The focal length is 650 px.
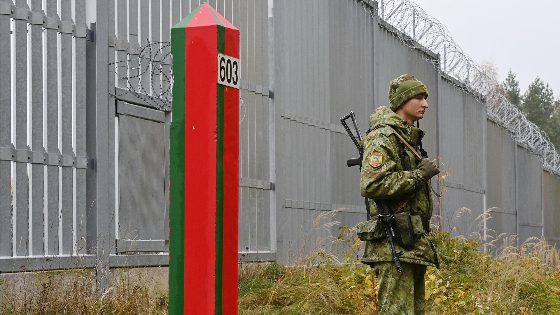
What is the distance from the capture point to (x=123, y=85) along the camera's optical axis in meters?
5.32

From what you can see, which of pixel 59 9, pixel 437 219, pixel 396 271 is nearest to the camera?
pixel 396 271

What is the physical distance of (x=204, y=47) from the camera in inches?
66.7

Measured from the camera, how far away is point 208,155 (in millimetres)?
1654

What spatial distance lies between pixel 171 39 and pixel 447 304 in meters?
4.04

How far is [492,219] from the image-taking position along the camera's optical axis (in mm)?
14922

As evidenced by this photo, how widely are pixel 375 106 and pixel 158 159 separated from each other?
15.6ft

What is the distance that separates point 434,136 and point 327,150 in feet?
13.4

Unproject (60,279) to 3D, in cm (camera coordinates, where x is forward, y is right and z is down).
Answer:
(434, -147, 82)

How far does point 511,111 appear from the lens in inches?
641

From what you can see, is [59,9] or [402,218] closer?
[402,218]

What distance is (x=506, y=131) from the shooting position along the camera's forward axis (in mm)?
16594

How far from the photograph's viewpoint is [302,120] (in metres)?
7.92

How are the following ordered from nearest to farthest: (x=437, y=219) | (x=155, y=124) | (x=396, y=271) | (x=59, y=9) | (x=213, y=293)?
(x=213, y=293)
(x=396, y=271)
(x=59, y=9)
(x=155, y=124)
(x=437, y=219)

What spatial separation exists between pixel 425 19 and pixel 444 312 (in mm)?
7007

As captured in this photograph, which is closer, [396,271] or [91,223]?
[396,271]

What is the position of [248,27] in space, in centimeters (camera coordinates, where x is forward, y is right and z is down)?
(714, -34, -143)

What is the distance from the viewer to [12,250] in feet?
13.9

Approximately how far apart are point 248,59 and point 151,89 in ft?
5.56

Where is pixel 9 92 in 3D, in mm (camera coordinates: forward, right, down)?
(4324, -1806, -433)

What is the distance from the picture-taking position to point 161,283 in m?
5.48

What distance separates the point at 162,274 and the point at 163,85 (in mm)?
1678

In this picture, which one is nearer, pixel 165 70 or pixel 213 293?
pixel 213 293
